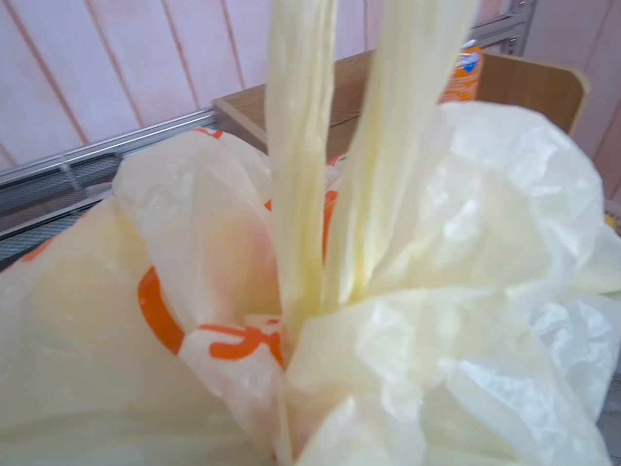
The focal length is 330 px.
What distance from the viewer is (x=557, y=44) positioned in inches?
24.09

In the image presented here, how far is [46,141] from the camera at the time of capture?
38.5cm

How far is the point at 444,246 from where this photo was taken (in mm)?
64

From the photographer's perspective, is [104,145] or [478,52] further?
[104,145]

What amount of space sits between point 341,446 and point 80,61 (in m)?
0.457

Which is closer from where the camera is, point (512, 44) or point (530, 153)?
point (530, 153)

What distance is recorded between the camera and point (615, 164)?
0.597m

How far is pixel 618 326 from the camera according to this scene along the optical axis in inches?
3.85

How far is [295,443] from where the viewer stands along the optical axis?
0.070 meters

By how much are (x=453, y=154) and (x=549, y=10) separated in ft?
2.563

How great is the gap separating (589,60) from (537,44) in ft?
0.336

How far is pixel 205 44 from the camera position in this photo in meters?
0.423

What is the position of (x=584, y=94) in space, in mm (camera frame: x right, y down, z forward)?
(286, -135, 329)

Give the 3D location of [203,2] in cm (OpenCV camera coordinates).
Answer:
(-13.0, -26.2, 40.2)

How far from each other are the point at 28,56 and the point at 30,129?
71 mm

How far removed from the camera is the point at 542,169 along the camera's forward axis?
71 millimetres

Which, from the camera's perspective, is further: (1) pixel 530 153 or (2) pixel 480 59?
(2) pixel 480 59

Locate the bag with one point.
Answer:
(469, 289)
